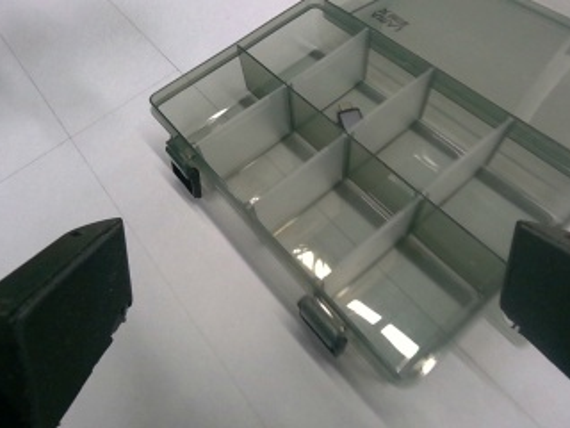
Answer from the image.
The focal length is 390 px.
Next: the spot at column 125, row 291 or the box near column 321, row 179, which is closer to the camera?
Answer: The spot at column 125, row 291
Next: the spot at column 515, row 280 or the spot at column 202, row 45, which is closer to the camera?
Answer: The spot at column 515, row 280
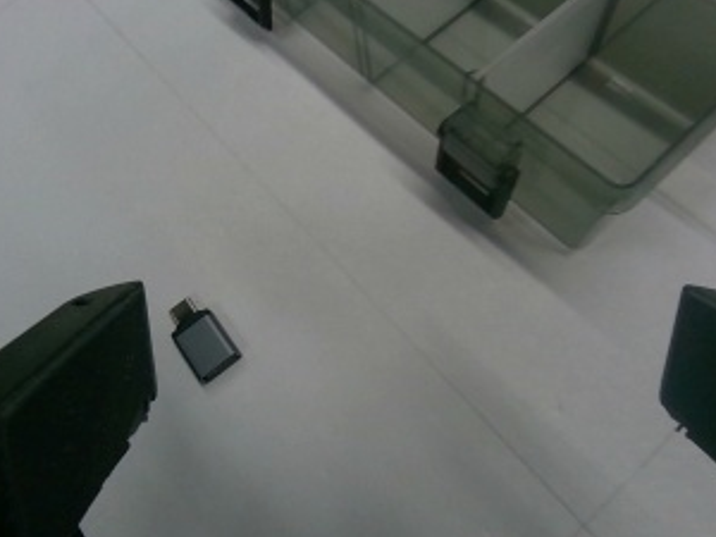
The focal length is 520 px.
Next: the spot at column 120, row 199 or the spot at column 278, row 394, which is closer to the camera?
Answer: The spot at column 278, row 394
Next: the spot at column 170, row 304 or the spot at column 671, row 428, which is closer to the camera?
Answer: The spot at column 671, row 428
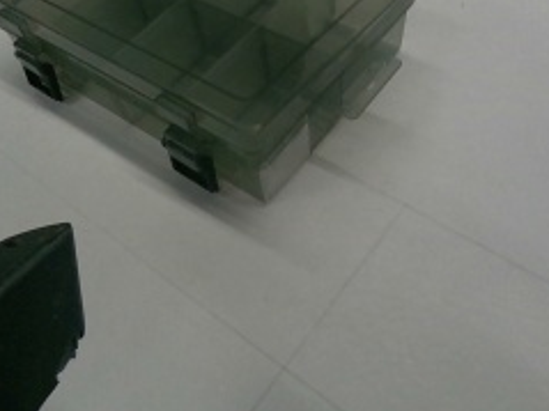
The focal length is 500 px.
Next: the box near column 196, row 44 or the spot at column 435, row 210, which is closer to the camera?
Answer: The spot at column 435, row 210
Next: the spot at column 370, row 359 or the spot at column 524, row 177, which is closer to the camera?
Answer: The spot at column 370, row 359
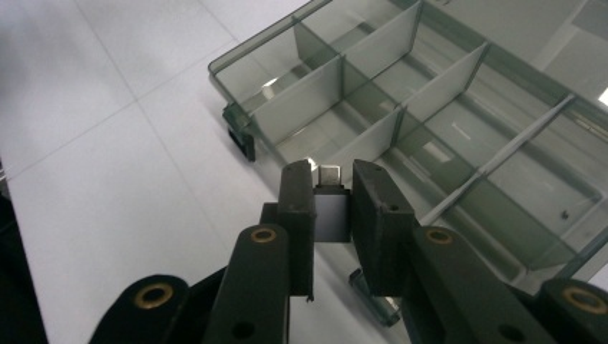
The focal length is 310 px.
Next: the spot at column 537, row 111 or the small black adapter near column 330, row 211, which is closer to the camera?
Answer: The small black adapter near column 330, row 211
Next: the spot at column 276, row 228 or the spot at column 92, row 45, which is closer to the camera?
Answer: The spot at column 276, row 228
